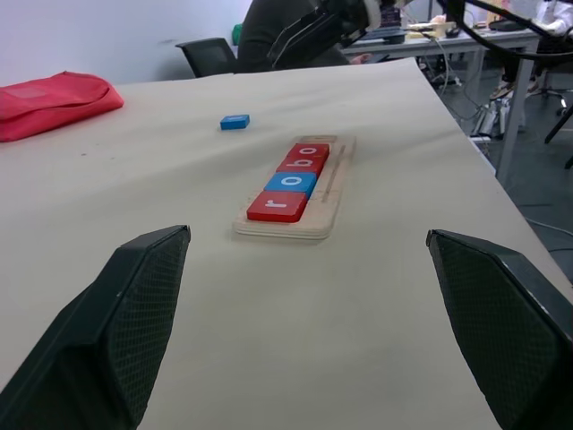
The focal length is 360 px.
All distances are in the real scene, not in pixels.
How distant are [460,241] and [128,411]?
0.081 m

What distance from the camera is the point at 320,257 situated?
187 mm

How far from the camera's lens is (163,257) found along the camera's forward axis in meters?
0.081

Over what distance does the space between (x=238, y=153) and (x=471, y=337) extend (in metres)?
0.282

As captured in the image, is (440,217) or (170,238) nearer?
(170,238)

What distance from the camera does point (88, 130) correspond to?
48.3 centimetres

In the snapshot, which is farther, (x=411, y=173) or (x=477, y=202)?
(x=411, y=173)

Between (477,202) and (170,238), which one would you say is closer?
(170,238)

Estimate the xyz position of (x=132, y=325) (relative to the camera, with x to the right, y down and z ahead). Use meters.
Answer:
(-0.029, 0.020, 0.065)

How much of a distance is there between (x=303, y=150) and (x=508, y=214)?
15.6 cm

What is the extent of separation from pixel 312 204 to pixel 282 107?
0.283 meters

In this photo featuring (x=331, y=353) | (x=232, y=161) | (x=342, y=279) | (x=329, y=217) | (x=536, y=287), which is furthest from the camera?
(x=232, y=161)

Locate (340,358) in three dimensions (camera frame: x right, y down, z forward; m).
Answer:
(0.020, 0.052, 0.128)

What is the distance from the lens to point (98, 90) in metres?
0.560

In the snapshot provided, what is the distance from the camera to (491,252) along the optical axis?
0.075 meters

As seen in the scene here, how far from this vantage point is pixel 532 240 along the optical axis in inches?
7.11

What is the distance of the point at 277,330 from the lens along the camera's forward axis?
0.143 meters

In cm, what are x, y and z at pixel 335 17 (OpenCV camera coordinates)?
(4.1, -16.8, 29.0)

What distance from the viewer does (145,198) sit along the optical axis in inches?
10.60

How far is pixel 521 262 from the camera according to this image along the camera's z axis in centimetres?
7.1

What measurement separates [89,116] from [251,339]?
542 millimetres

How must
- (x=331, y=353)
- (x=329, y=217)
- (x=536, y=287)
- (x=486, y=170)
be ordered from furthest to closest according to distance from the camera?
(x=486, y=170), (x=329, y=217), (x=331, y=353), (x=536, y=287)
